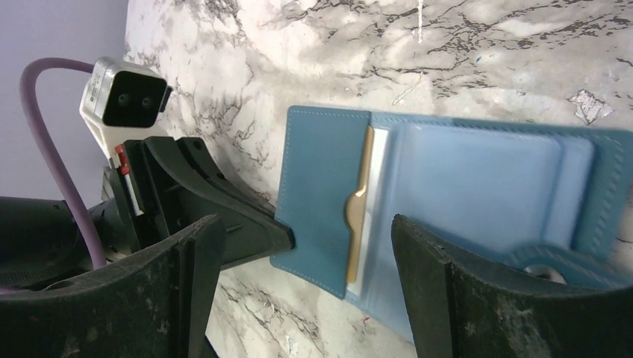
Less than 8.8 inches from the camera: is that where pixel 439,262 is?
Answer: Yes.
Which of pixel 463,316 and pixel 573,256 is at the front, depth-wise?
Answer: Pixel 463,316.
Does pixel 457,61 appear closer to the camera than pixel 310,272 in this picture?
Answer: Yes.
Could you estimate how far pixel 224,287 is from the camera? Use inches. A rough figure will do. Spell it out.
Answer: Eleven inches.
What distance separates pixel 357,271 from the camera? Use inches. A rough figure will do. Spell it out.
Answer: Seven inches.
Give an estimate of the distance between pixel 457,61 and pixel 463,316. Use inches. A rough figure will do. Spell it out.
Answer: Four inches.
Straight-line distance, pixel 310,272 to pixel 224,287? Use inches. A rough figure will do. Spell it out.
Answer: Five inches.
